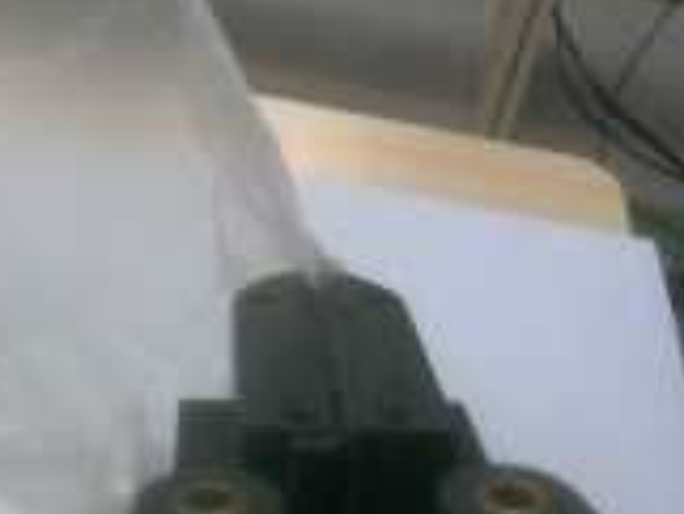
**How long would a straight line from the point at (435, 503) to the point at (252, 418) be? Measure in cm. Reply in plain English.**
The direct distance between the point at (435, 503) and the point at (252, 418) works out to 1.8 centimetres.

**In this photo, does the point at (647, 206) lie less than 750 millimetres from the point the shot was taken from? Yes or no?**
No.

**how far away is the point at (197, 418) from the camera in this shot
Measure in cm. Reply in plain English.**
In this image, the depth of the point at (197, 418) is roughly 8.6 centimetres.

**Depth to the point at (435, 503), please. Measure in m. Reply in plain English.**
In camera coordinates, the point at (435, 503) has a depth of 0.072 metres.

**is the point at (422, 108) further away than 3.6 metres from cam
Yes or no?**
No.

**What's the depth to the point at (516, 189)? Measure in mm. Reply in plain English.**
In this image, the depth of the point at (516, 189) is roughly 467 millimetres.

